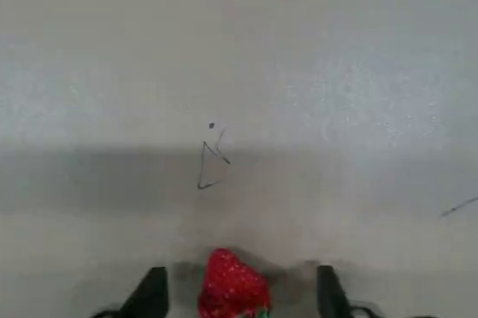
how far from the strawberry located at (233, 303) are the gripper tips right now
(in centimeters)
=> 2.0 centimeters
